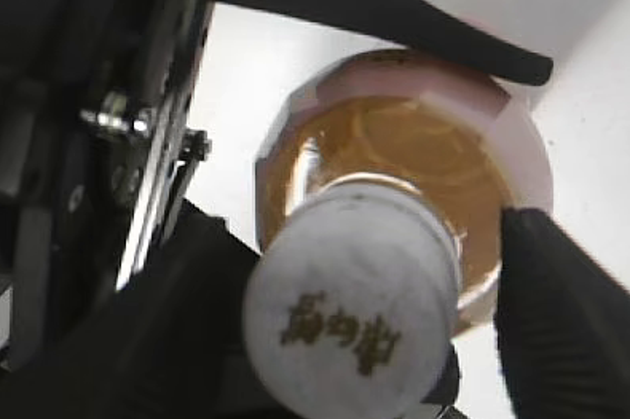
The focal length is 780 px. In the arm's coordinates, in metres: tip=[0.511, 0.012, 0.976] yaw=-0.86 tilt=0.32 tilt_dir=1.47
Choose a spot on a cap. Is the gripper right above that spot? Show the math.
Cap: at (353, 292)
Going straight down, the gripper lands at: (364, 271)
Error right in the image ≈ 0.002 m
Error up in the image ≈ 0.005 m (measured in the arm's xy plane; from this camera angle, the point appears below the landing spot)
Image right, in the arm's axes = (cos(yaw), sin(yaw)) = (cos(-0.86), sin(-0.86)) = (0.652, -0.758)
Image up, in the arm's axes = (-sin(yaw), cos(yaw)) = (0.758, 0.652)
Move = error right · image right + error up · image up = 0.002 · (0.652, -0.758) + 0.005 · (0.758, 0.652) = (0.005, 0.002) m
New position = tip + move = (0.511, 0.012) + (0.005, 0.002) = (0.516, 0.014) m
Length of the move = √(0.005² + 0.002²) = 0.005 m
Lined up (within 0.02 m)? 0.005 < 0.02, so yes
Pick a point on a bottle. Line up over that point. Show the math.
Bottle: at (391, 161)
Going straight down, the gripper lands at: (364, 271)
Error right in the image ≈ 0.001 m
Error up in the image ≈ 0.011 m
Image right, in the arm's axes = (cos(yaw), sin(yaw)) = (cos(-0.86), sin(-0.86)) = (0.652, -0.758)
Image up, in the arm's axes = (-sin(yaw), cos(yaw)) = (0.758, 0.652)
Move = error right · image right + error up · image up = 0.001 · (0.652, -0.758) + 0.011 · (0.758, 0.652) = (0.009, 0.006) m
New position = tip + move = (0.511, 0.012) + (0.009, 0.006) = (0.520, 0.018) m
Length of the move = √(0.009² + 0.006²) = 0.011 m
Lined up before the move (within 0.02 m)? 0.011 < 0.02, so yes
